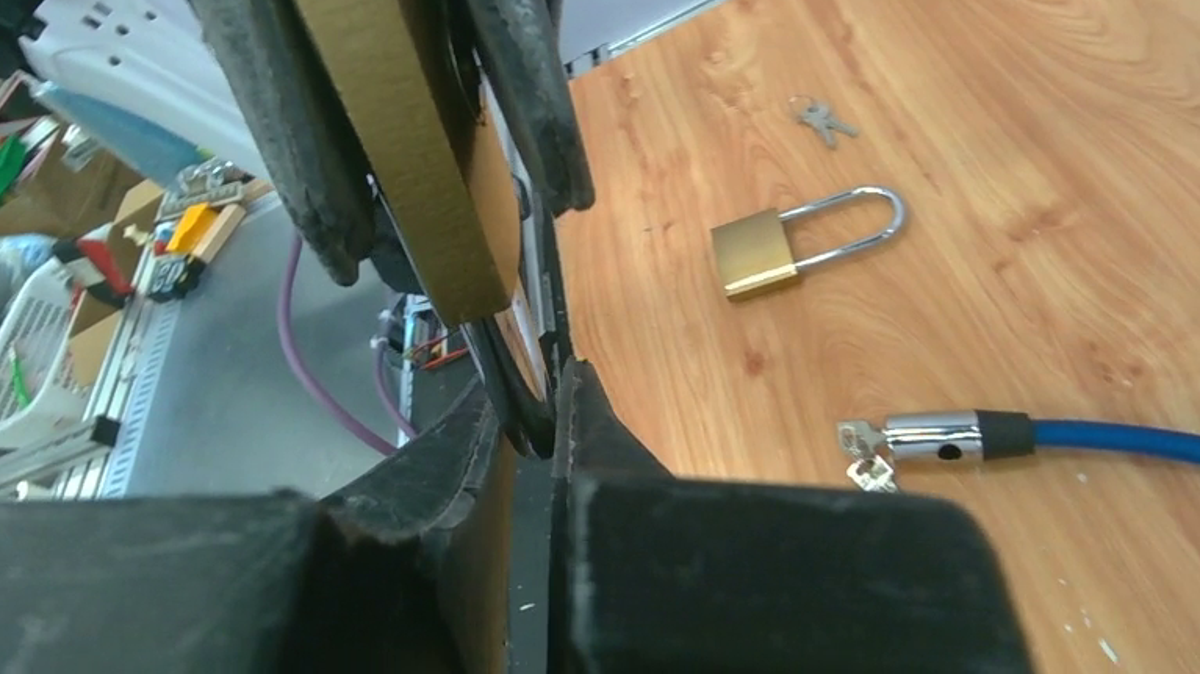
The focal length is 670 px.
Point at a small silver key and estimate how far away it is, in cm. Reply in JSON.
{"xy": [814, 118], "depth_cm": 47.2}
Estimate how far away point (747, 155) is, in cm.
48.7
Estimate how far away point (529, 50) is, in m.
0.07
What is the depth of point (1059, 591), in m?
0.28
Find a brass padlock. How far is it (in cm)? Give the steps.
Location: (759, 266)
Endpoints: (718, 267), (903, 205)
Size in pixels = √((903 - 718)² + (267 - 205)²) = 195 px
True size ≈ 11.6 cm
Distance from the camera = focal length × true size / size in pixels = 670 × 11.6 / 195 = 39.9 cm
